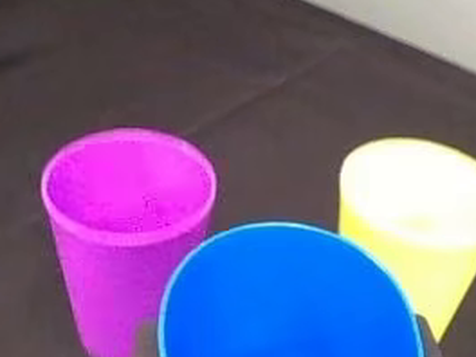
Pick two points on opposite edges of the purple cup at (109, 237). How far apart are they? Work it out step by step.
Real size ≈ 8.4 cm
Edge pixels: (75, 327), (152, 130)
Size in the image = √((152 − 75)² + (327 − 130)²) = 212 px
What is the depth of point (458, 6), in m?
0.81
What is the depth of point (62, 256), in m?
0.26
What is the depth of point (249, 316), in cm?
18.2
